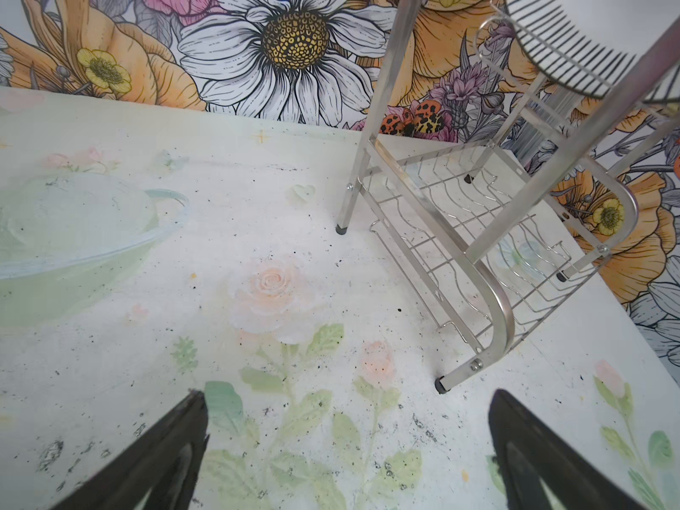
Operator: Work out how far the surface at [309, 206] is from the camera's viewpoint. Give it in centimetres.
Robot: Its depth is about 43 centimetres.
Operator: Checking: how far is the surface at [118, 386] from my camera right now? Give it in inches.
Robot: 11 inches or so.
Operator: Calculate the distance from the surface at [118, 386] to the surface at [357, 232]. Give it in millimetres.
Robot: Looks like 309 millimetres.
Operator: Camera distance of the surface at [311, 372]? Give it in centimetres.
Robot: Depth: 31 centimetres.
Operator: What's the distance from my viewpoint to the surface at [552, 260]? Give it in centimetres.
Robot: That's 49 centimetres.
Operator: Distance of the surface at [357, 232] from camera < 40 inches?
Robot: yep
